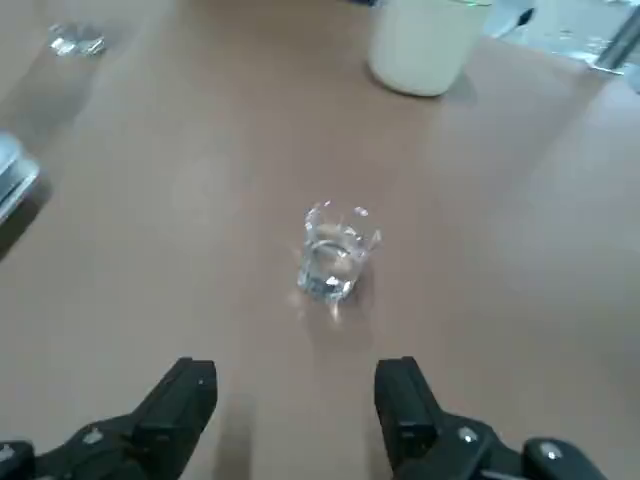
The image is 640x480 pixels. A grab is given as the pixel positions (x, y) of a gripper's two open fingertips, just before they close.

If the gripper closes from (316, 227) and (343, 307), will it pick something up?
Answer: No

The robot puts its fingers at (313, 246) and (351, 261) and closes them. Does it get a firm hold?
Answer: No

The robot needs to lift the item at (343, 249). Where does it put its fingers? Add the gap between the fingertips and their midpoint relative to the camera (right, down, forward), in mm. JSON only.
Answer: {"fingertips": [[290, 235], [374, 271]], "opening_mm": 73, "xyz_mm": [7, 7, 311]}

